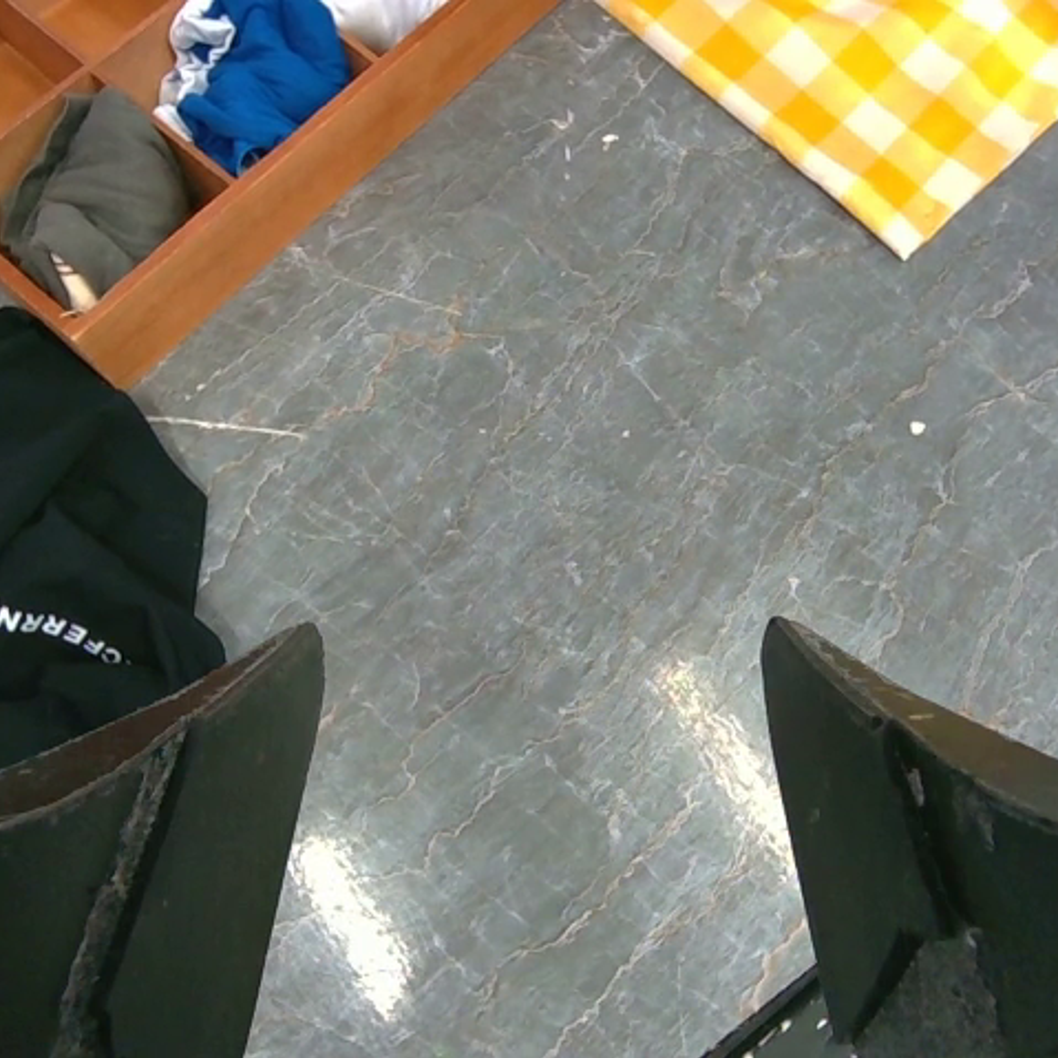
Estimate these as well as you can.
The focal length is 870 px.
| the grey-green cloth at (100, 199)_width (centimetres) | 8 |
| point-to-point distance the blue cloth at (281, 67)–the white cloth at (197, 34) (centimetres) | 4 |
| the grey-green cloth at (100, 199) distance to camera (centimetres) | 34 |
